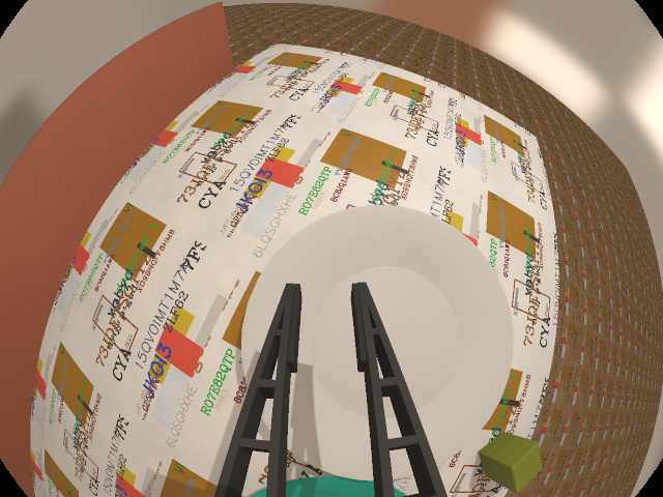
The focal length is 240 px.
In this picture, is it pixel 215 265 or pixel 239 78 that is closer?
pixel 215 265

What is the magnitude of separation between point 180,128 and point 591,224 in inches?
97.23

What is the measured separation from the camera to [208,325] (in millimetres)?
167

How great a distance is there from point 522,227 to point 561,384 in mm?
1328

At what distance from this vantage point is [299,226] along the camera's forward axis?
0.669 feet

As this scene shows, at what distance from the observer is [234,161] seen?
229mm

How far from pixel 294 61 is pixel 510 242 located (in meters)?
0.42

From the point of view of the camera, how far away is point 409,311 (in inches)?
6.99

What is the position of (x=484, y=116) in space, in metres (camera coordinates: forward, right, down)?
(0.306, 0.251, -0.217)

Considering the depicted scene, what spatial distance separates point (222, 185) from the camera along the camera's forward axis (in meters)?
0.22

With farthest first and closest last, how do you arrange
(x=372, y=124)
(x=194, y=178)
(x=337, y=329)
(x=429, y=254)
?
(x=372, y=124)
(x=194, y=178)
(x=429, y=254)
(x=337, y=329)

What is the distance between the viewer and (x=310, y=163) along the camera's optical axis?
232 mm

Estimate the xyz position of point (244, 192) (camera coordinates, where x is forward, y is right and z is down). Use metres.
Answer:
(0.214, -0.081, -0.053)

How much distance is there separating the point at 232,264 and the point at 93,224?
20.6cm

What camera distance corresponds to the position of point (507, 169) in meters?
0.26

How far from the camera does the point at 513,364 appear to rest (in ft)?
0.54

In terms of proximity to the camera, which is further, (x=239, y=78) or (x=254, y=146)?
(x=239, y=78)
